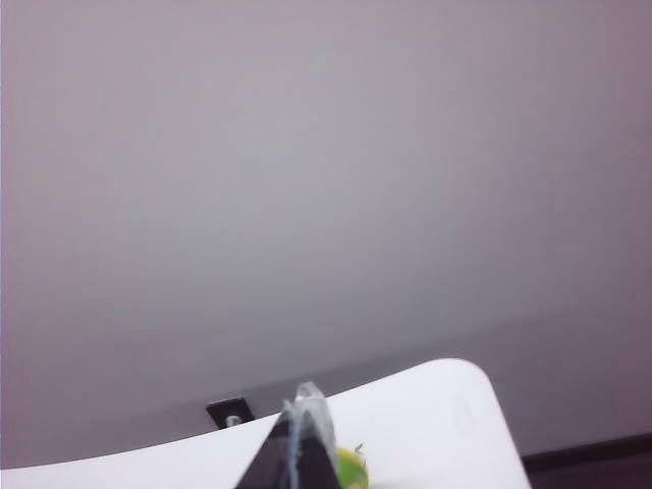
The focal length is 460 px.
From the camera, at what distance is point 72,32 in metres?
0.64

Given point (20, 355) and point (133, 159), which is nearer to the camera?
point (133, 159)

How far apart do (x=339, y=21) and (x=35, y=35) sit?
0.42 metres

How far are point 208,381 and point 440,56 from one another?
2.454ft

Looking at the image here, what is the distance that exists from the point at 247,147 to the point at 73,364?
605mm

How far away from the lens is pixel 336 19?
0.63 metres

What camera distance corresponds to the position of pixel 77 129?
70.8 centimetres

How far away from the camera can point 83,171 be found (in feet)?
2.43

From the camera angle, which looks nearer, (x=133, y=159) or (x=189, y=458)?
(x=189, y=458)

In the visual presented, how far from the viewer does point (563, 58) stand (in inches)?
25.22

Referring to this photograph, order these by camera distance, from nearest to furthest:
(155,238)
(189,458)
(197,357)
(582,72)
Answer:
(189,458)
(582,72)
(155,238)
(197,357)

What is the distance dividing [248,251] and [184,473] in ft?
1.26

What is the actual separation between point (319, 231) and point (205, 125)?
24.5cm

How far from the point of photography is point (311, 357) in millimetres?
913

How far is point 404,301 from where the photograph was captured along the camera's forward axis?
0.84 meters

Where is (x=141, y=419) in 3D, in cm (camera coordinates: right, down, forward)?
(-41.9, 38.7, 102.2)

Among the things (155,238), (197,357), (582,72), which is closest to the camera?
(582,72)

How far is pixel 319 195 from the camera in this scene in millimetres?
749

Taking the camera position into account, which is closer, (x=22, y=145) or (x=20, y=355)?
(x=22, y=145)

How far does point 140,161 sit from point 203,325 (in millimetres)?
330

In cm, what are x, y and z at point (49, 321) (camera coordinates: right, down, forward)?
(-54.3, 15.1, 89.5)

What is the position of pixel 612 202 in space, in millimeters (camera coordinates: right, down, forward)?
(443, -64, 735)

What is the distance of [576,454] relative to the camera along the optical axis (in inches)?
41.69
